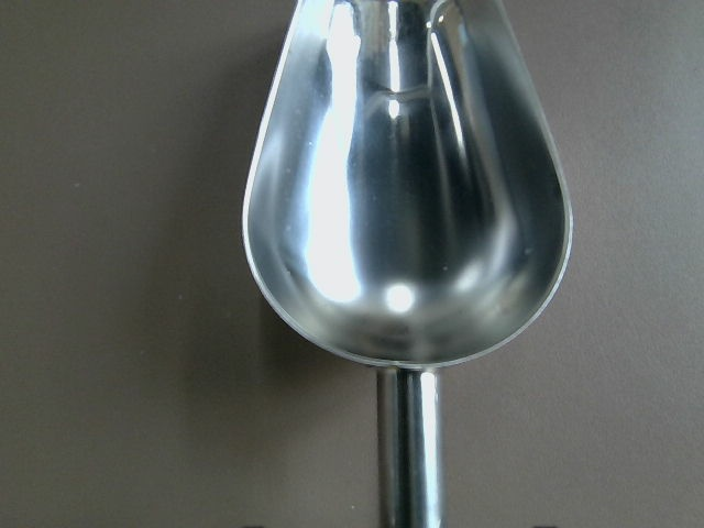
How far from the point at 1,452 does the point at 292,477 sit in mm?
108

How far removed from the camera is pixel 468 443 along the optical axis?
181 mm

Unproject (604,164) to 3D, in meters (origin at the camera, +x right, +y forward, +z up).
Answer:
(0.094, 0.191, 0.037)

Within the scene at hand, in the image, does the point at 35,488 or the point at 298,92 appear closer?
the point at 298,92

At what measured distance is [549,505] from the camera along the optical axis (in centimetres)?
17.7

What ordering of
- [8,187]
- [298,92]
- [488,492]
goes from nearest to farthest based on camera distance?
[298,92]
[488,492]
[8,187]

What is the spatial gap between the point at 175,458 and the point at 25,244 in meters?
0.100

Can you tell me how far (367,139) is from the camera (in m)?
0.173

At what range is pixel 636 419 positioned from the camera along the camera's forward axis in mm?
180

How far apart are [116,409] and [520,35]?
20.9 cm

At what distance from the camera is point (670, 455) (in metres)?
0.178

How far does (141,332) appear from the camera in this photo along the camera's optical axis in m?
0.190

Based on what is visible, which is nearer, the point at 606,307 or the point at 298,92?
the point at 298,92

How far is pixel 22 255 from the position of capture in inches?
7.68

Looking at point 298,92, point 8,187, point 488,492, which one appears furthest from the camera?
point 8,187

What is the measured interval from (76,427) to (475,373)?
5.80 inches

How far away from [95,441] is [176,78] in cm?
14.1

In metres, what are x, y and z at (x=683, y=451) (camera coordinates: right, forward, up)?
(0.116, 0.178, -0.067)

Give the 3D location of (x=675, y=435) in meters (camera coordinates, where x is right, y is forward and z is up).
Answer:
(0.114, 0.179, -0.061)

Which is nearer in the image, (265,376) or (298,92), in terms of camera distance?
(298,92)

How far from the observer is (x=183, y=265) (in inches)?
7.57

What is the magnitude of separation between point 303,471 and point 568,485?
93mm

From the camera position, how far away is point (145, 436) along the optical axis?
0.185 metres
